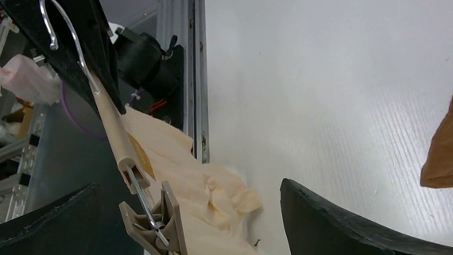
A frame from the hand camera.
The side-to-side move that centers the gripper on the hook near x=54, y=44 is 108 mm to the left.
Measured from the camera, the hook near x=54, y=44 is 241 mm away.
